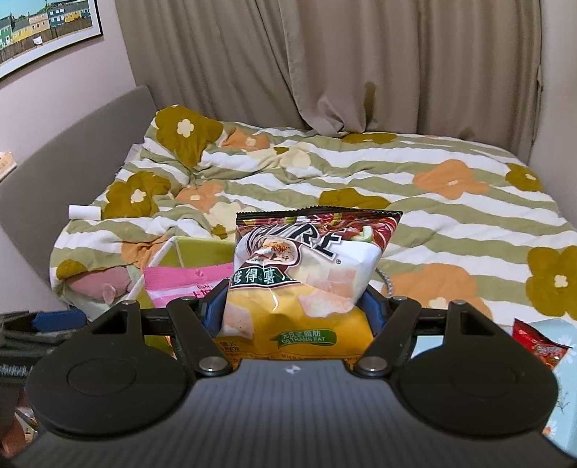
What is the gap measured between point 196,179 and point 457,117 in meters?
1.248

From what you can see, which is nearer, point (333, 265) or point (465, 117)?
point (333, 265)

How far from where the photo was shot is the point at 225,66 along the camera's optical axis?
1.163 metres

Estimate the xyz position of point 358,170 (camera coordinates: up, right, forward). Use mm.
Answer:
(228, 255, 948)

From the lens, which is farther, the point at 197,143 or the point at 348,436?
the point at 197,143

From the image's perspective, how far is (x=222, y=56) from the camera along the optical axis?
1.122 meters

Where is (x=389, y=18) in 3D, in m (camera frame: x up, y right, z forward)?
(0.900, 0.424, 0.811)

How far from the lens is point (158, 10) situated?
3.046 ft

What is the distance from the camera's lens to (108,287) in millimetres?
671

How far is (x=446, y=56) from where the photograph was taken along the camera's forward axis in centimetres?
87.3

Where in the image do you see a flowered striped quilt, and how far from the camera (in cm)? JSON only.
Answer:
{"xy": [397, 187], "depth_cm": 84.0}

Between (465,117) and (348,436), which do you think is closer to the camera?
(348,436)

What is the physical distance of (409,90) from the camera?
102.7 centimetres

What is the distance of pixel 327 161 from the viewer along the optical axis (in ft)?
3.317

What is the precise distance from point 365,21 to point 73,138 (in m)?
1.337

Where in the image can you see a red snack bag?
(539,346)

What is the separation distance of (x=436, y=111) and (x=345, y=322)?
1.358 meters

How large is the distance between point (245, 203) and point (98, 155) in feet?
2.601

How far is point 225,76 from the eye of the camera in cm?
121.0
